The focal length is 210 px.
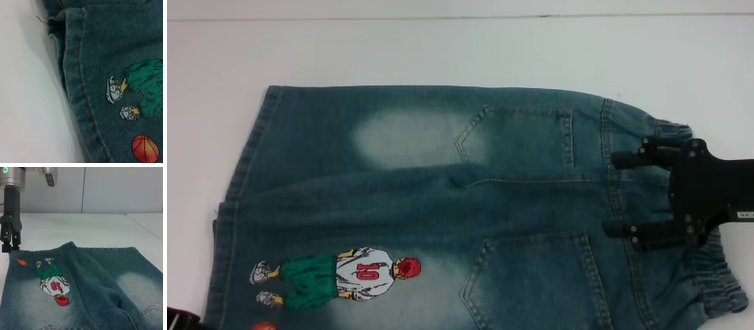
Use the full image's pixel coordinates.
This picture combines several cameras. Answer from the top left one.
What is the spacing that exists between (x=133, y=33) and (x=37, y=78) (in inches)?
4.01

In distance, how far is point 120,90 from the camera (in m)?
0.20

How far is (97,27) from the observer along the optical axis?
0.17 metres

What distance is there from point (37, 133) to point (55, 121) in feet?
0.06

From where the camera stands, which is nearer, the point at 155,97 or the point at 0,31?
the point at 0,31

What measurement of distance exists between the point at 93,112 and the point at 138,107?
54mm

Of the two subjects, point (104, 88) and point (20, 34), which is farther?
point (104, 88)

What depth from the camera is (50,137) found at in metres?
0.16

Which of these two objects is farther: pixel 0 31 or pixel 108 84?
pixel 108 84

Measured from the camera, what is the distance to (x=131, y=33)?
197 millimetres

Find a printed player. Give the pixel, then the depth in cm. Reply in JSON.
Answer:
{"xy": [152, 85], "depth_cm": 21.7}

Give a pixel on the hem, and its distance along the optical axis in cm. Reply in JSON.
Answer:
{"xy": [78, 85], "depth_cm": 17.1}

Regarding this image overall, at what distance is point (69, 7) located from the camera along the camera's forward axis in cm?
15.8

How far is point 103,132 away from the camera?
7.06 inches

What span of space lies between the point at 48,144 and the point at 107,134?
0.05 meters

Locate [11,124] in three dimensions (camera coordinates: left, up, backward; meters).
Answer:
(0.050, -0.031, -0.150)

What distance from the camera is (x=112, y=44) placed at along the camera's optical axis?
0.19 m

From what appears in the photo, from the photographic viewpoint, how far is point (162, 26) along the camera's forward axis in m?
0.22

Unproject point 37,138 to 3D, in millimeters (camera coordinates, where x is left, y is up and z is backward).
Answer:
(33, -43, -158)
